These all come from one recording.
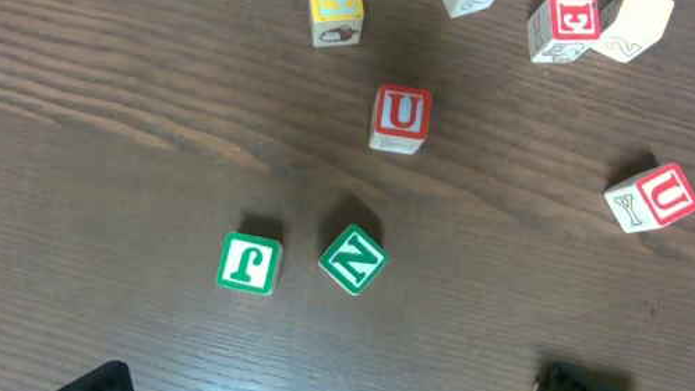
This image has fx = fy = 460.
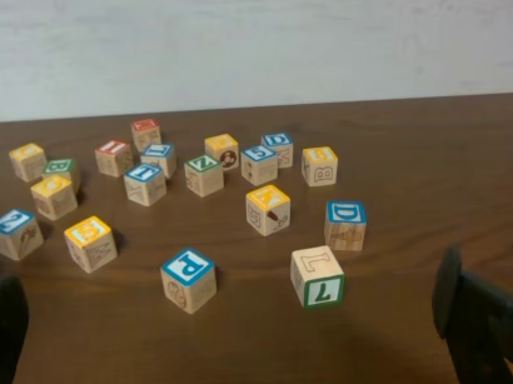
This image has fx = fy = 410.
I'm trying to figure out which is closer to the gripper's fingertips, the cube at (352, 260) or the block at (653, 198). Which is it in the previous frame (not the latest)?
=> The cube.
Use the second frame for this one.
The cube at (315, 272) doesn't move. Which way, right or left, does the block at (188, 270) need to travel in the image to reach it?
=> Right.
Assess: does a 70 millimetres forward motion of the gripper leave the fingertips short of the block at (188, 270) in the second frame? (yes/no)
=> Yes.
